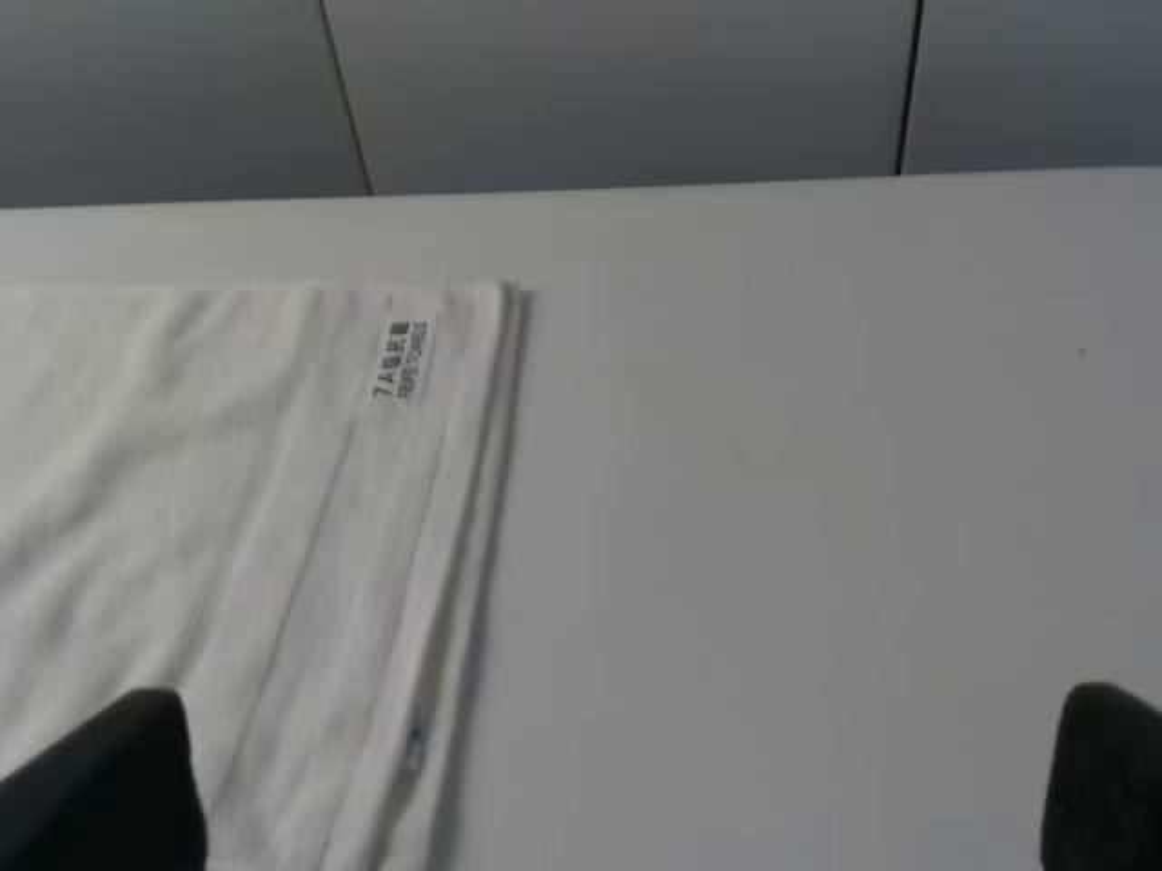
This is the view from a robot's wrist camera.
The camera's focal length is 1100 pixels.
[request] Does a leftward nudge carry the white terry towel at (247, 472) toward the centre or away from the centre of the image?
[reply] Away from the centre.
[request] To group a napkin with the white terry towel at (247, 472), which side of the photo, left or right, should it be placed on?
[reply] Left.
